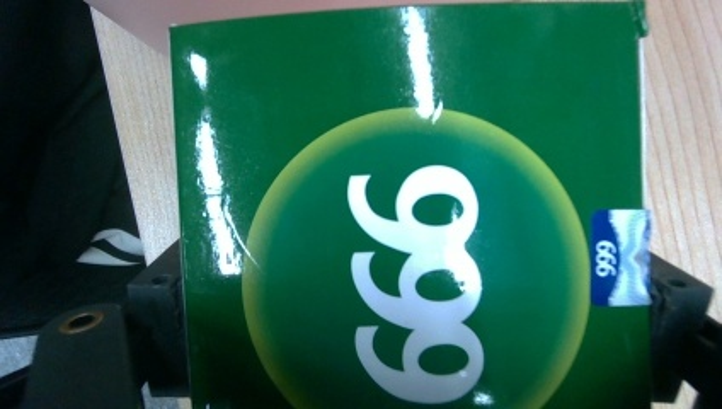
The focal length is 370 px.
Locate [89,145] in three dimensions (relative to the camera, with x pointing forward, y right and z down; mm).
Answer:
(208, -154, -33)

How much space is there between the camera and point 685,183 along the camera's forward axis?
0.438ft

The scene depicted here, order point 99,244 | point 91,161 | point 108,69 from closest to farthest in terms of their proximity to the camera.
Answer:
1. point 108,69
2. point 91,161
3. point 99,244

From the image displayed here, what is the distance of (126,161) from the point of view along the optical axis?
131 mm

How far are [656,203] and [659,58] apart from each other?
0.171ft

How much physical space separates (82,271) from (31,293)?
3.2 centimetres

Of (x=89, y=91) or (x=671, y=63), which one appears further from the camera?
(x=89, y=91)

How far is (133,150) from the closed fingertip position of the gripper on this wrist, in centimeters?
9.5

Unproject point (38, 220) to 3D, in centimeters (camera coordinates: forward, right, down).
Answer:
(21.6, -19.0, 1.0)

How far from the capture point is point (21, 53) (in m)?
0.16

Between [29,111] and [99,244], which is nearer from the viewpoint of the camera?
[29,111]

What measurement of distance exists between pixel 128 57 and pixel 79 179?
12.4 cm

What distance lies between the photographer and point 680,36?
132 mm

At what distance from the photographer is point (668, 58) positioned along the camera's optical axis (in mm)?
132

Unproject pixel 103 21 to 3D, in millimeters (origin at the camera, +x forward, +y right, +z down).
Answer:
(131, -92, -65)

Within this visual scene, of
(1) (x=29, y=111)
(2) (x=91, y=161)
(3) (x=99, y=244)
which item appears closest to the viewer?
(1) (x=29, y=111)

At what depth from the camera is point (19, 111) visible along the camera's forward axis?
0.546ft

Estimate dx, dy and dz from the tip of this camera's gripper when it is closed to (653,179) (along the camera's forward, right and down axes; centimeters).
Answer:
(2.1, 9.7, -1.5)

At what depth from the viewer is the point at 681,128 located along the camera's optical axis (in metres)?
0.13

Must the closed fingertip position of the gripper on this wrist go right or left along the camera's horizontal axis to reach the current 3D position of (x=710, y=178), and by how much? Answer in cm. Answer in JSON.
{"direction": "right", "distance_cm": 11.8}

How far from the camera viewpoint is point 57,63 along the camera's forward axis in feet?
0.57

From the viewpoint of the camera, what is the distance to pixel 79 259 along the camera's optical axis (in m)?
0.27

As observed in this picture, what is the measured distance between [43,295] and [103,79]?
16.9 centimetres

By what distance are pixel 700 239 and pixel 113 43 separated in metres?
0.22

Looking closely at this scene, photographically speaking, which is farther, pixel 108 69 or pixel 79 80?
pixel 79 80

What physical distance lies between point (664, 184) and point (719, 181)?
0.77 inches
